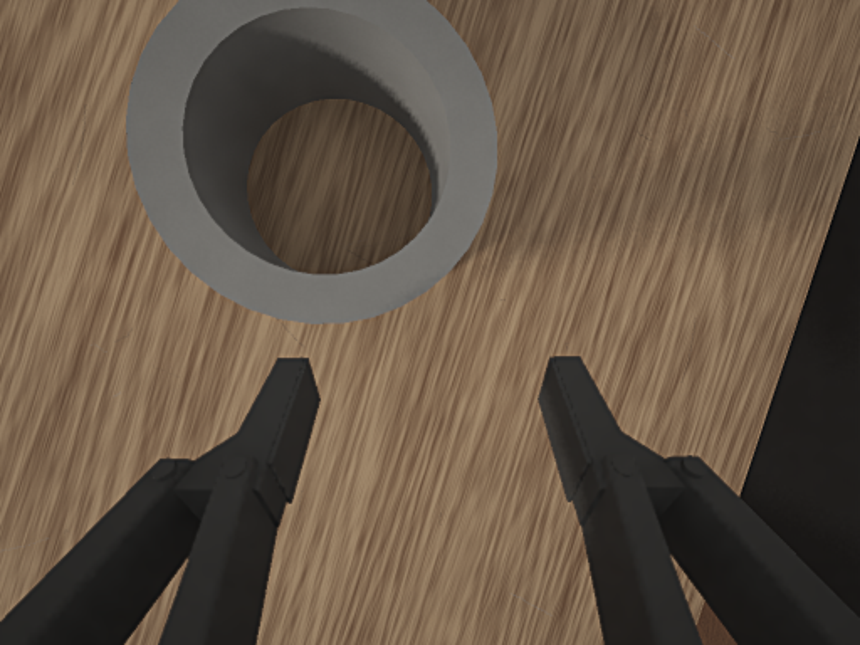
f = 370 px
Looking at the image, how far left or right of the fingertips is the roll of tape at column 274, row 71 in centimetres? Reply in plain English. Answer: 5.2 cm left to line up with the roll of tape at column 274, row 71.
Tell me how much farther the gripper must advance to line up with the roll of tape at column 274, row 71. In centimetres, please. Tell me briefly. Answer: 7.5 cm ahead.
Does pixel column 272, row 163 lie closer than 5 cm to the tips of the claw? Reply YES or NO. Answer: NO.
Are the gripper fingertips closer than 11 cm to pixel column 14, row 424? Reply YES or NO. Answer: NO.
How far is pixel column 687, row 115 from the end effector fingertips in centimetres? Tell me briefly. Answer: 17.3 cm.
